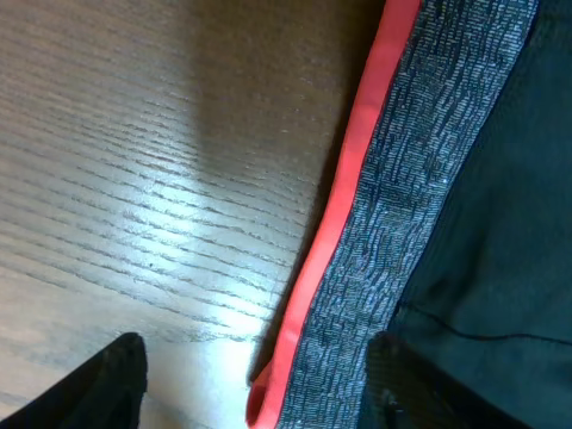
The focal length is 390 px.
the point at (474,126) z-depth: 5.9 inches
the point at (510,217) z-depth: 6.6 inches
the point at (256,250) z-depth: 6.5 inches
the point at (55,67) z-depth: 5.2 inches
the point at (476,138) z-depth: 6.0 inches
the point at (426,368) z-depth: 2.9 inches
